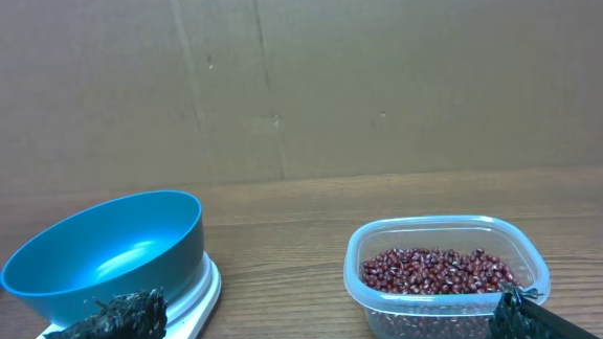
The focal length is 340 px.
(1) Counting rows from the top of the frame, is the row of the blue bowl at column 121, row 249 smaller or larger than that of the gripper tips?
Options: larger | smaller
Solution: smaller
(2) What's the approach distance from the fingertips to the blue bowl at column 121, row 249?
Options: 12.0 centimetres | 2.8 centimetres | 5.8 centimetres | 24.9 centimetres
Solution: 24.9 centimetres
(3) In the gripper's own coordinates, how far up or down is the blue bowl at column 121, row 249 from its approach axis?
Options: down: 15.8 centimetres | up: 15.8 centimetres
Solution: down: 15.8 centimetres
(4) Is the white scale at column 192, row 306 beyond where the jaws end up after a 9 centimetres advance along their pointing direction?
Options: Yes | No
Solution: Yes
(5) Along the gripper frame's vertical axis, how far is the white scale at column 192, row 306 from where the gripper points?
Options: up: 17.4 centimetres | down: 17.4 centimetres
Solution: down: 17.4 centimetres
